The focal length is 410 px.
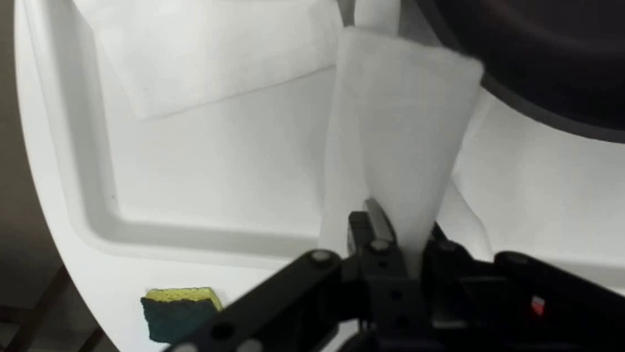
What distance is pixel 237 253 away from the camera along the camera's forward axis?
1.017 feet

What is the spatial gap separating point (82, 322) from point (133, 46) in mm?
1509

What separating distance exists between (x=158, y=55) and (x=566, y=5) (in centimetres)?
23.9

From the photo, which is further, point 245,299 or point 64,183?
point 64,183

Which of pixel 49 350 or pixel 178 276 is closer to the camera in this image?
pixel 178 276

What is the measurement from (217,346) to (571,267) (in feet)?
1.05

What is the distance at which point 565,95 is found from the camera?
22.1cm

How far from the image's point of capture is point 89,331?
144.9cm

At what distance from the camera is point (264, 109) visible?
0.28 m

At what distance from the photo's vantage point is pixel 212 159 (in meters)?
0.29

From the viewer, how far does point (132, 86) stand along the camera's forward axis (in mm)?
265

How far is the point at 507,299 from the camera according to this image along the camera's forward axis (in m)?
0.10

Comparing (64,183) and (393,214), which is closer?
(393,214)

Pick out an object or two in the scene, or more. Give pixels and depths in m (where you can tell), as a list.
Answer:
- towel (405, 113)
- sponge (176, 318): 0.359 m
- white tray (86, 164): 0.295 m

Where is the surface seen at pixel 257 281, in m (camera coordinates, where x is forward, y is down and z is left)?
(0.345, 0.089, 0.046)

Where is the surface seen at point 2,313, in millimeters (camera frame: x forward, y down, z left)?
(981, 330, 745)

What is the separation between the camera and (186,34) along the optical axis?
24.2 cm

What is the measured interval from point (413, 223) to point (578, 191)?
0.699 ft
